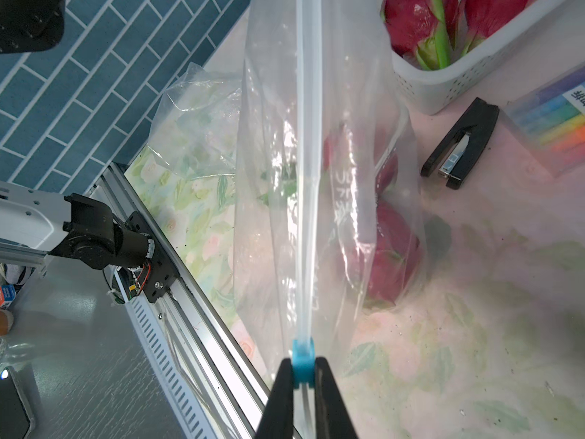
Locate a black stapler with one point. -> 460,143
